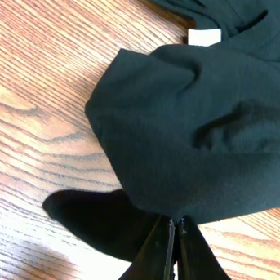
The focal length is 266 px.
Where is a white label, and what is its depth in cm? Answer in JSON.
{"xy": [203, 37], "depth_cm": 22.6}
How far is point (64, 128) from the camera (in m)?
0.22
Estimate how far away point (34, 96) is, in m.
0.22
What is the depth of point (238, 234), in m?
0.26
